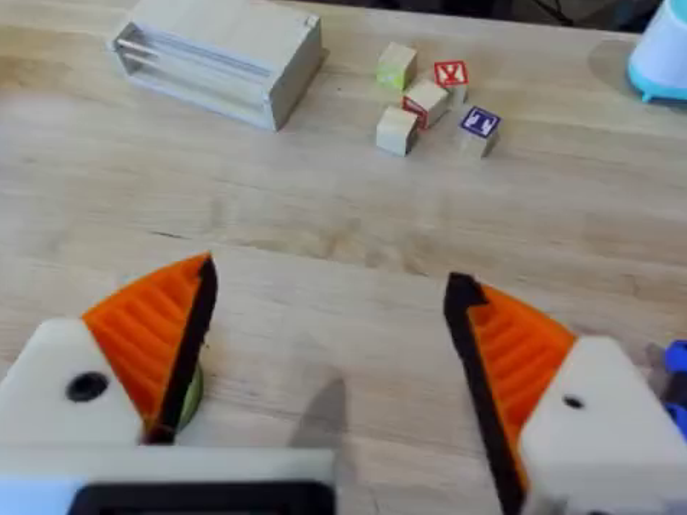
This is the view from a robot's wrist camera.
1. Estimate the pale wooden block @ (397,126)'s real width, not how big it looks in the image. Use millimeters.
37 millimeters
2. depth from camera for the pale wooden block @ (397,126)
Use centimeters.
Maybe 48.2 centimeters.
